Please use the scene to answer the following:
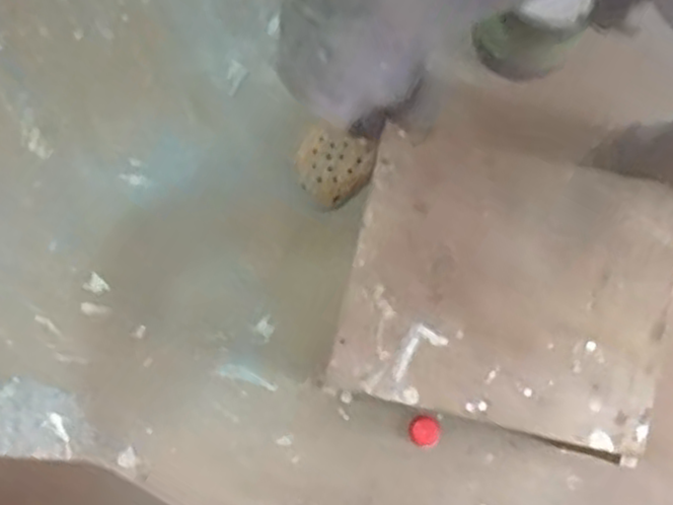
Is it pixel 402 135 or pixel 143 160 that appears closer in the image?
pixel 402 135

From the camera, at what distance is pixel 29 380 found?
1.164 metres

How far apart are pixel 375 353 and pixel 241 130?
0.521m

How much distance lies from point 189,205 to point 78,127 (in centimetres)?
22.7

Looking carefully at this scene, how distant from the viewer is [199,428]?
1.148 m

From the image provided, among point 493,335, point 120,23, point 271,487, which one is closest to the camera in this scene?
point 493,335

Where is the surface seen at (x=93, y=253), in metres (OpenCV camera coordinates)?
(-0.381, 0.001, 1.202)

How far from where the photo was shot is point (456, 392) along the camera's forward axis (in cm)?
84.9

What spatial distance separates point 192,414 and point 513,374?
1.712 feet

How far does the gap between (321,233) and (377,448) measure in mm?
334

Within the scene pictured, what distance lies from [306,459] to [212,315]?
25.8 centimetres

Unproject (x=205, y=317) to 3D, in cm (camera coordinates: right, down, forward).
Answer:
(-20.1, 10.0, 117.6)

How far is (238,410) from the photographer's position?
3.800ft

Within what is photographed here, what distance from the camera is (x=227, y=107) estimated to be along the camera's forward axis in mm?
1246

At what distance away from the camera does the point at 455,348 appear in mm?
855

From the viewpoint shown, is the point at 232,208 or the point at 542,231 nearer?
the point at 542,231

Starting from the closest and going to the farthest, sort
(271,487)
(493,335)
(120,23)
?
1. (493,335)
2. (271,487)
3. (120,23)

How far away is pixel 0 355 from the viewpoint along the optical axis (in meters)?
1.168

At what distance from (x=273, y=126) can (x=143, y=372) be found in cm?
42.9

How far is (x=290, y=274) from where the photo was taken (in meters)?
1.184

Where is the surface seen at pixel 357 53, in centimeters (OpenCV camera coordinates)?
(1.9, -18.1, 70.0)

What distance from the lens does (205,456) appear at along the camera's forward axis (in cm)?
114.1

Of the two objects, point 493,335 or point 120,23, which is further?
point 120,23
